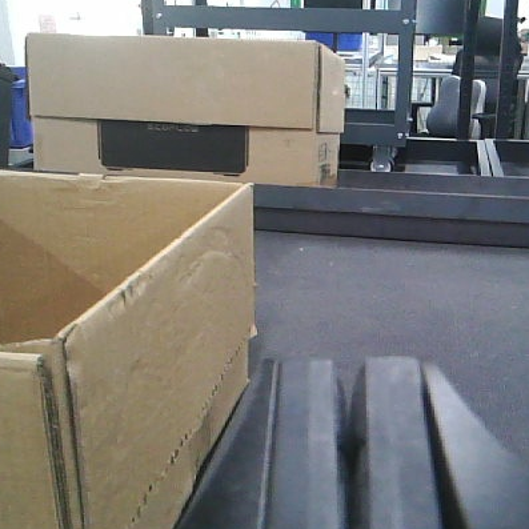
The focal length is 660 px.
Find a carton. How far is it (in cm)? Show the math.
Pixel: (156, 105)
Edges: (30, 103), (343, 114)
Size in pixels = √((343 - 30)² + (114 - 103)²) = 313 px
Physical size ≈ 58.9 cm
Depth = focal length · physical size / size in pixels = 660 · 58.9 / 313 = 124.2 cm
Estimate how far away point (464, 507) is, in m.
0.069
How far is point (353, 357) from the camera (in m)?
0.774
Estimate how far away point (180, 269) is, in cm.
43.5
